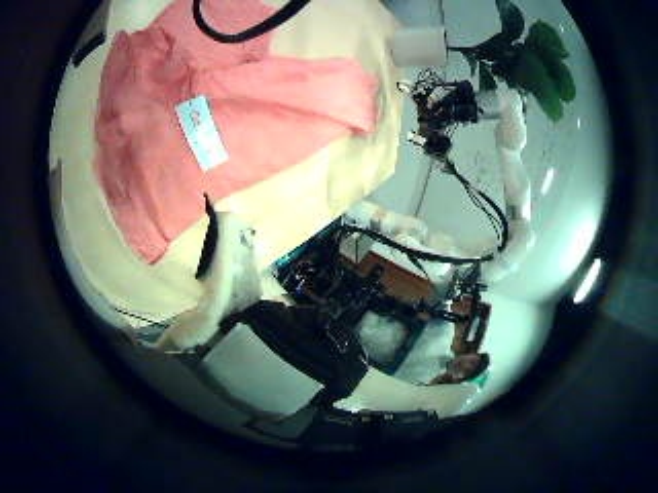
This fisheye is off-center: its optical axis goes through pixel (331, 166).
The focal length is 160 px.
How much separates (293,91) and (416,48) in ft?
1.724

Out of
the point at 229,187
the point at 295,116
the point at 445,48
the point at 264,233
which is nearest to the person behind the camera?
the point at 229,187

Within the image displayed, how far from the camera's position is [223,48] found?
5.67 inches

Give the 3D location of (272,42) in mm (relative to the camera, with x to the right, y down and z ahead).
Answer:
(-99, -210, 207)

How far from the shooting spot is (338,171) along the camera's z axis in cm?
44.6

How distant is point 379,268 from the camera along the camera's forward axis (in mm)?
399

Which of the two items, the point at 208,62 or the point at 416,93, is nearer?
the point at 208,62

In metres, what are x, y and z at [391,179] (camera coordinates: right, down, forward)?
(0.555, 0.122, 1.378)

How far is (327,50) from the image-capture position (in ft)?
0.969

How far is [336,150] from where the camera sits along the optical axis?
1.357 ft

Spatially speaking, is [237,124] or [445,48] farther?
[445,48]

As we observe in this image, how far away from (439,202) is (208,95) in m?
1.514

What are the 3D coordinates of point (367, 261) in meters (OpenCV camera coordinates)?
(0.397, 1.066, 1.544)

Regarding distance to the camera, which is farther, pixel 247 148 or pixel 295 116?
pixel 295 116

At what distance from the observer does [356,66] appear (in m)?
0.343

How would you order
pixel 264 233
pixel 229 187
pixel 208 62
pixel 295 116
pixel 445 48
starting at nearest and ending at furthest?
pixel 208 62, pixel 229 187, pixel 295 116, pixel 264 233, pixel 445 48

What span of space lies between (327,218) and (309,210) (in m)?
0.100

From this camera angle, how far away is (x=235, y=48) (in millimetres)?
156

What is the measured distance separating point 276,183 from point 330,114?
176 mm

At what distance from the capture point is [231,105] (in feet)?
0.581

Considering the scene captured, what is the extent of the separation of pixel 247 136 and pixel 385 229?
51.8 centimetres

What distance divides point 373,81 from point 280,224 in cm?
45.2

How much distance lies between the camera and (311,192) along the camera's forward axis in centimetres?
38.4
